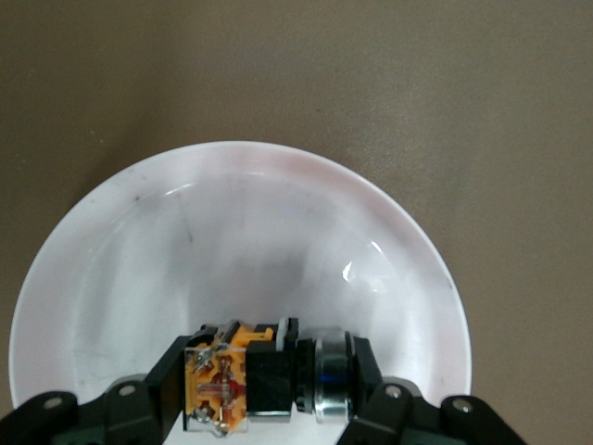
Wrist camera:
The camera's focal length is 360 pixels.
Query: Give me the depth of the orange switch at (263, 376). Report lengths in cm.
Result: approx. 12.9 centimeters
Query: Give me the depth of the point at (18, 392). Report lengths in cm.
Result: approx. 14.9 centimeters
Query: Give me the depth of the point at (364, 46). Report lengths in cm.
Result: approx. 14.8 centimeters
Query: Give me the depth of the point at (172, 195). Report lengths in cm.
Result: approx. 15.6 centimeters
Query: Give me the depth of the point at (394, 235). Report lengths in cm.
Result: approx. 15.1 centimeters
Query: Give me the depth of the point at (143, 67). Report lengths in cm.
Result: approx. 15.4 centimeters
